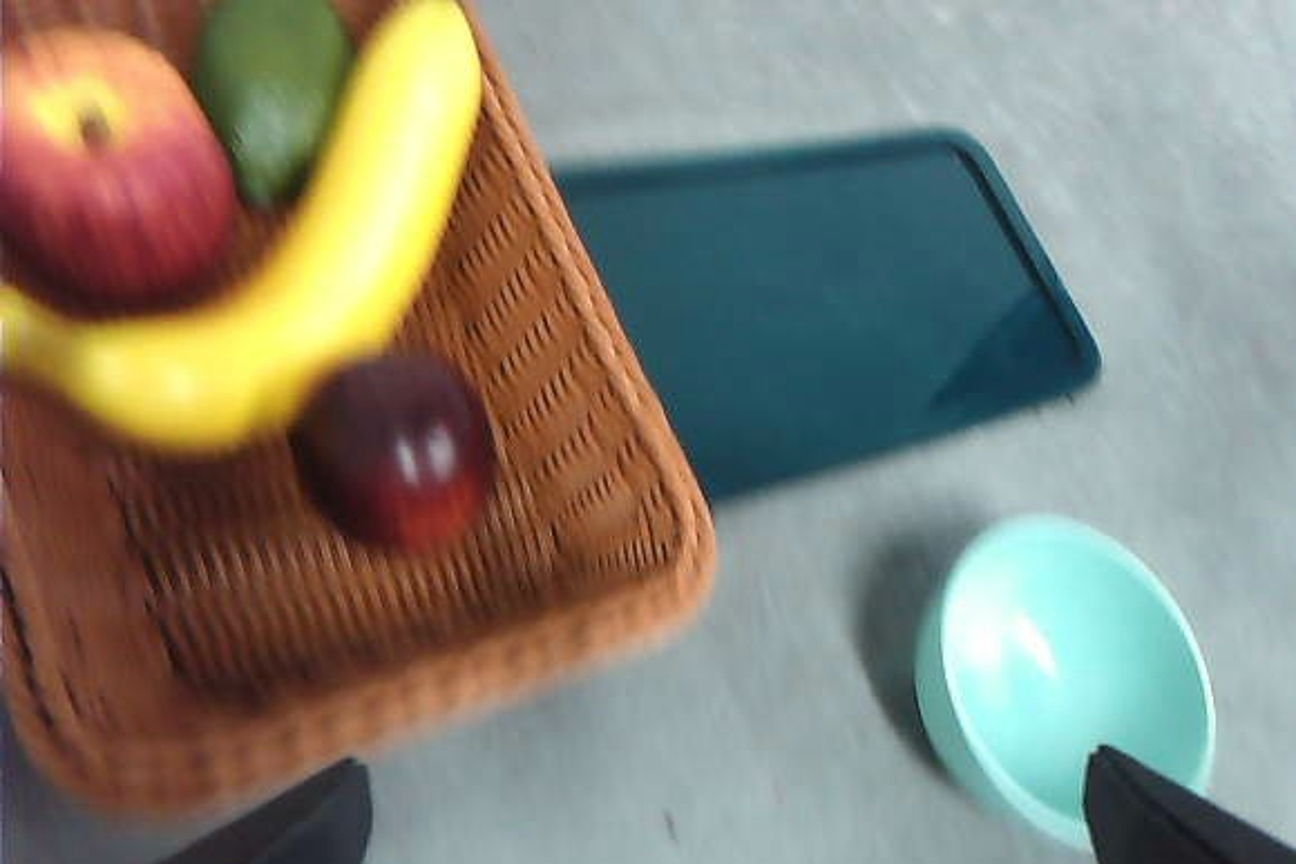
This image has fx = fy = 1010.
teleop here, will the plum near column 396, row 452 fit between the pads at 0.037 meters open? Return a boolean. False
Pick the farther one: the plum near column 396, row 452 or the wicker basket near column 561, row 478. The wicker basket.
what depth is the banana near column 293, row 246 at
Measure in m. 0.334 meters.
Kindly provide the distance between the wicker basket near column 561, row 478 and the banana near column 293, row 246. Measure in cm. 11.5 centimeters.
